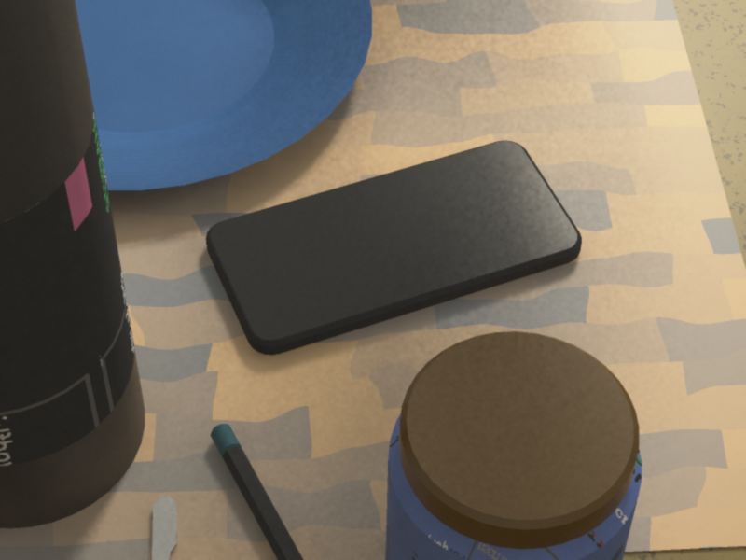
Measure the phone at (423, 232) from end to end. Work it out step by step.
True span ≈ 14.2 cm
Opposite edges: (228, 294), (553, 192)
Span in the image = √((553 − 228)² + (294 − 192)²) = 341 px
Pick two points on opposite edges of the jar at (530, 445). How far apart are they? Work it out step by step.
True span ≈ 7.7 cm
Opposite edges: (390, 445), (639, 445)
Span in the image = 639 − 390 = 249 px
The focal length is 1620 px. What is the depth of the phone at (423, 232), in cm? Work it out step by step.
Depth = focal length × true span / span in the image = 1620 × 14.2 / 341 = 67.5 cm
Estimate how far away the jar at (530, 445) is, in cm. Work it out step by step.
Depth = focal length × true span / span in the image = 1620 × 7.7 / 249 = 50.1 cm
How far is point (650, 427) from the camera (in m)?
0.603
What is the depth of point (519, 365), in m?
0.503
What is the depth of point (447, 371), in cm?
50.2
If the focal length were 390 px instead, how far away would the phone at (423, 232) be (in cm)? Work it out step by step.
Depth = focal length × true span / span in the image = 390 × 14.2 / 341 = 16.2 cm
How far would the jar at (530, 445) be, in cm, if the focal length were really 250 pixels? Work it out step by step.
Depth = focal length × true span / span in the image = 250 × 7.7 / 249 = 7.7 cm
